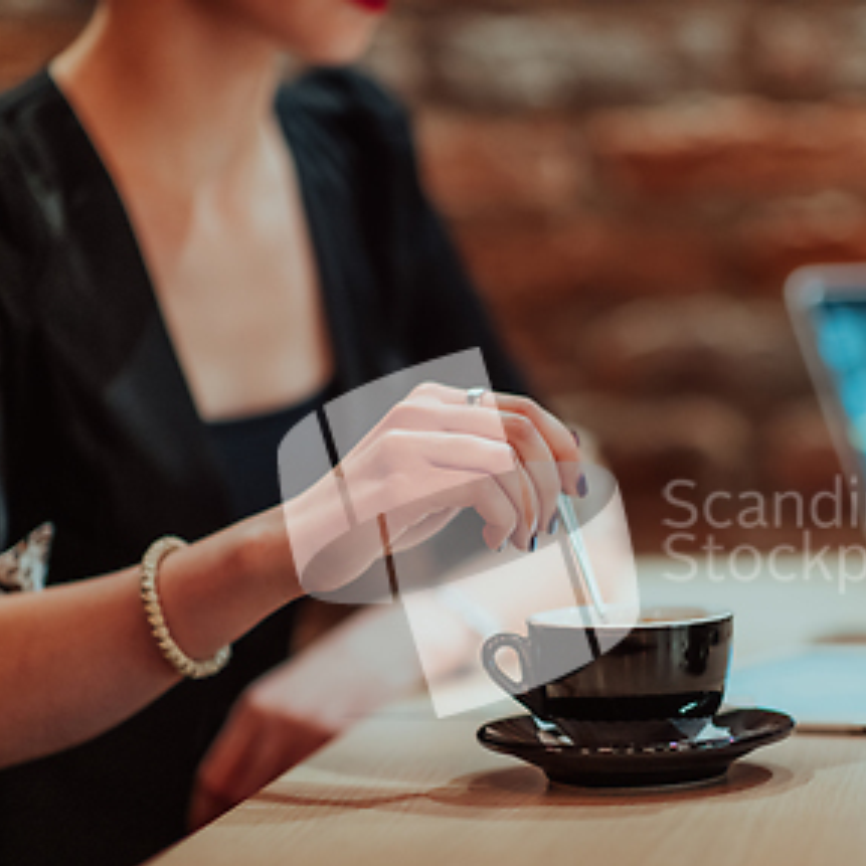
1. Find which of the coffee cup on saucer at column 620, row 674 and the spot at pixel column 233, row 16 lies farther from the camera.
the spot at pixel column 233, row 16
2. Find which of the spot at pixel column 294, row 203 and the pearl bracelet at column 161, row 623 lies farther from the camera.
the spot at pixel column 294, row 203
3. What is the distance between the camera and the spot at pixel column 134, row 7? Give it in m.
1.449 m
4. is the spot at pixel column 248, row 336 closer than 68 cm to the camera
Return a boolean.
false
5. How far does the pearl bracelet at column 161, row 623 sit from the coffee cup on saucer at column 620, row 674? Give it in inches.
10.4 in
